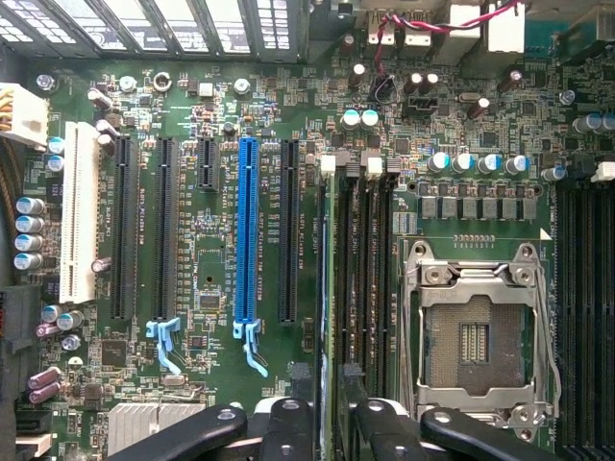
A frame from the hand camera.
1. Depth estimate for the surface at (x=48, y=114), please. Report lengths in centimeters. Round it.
About 19 centimeters from the camera.
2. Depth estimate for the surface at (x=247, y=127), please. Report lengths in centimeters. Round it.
About 19 centimeters from the camera.
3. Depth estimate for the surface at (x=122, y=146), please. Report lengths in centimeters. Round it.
About 18 centimeters from the camera.
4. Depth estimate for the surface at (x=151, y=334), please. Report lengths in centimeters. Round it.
About 18 centimeters from the camera.
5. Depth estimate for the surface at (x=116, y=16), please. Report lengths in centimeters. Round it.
About 16 centimeters from the camera.
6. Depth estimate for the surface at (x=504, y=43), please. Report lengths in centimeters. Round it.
About 17 centimeters from the camera.
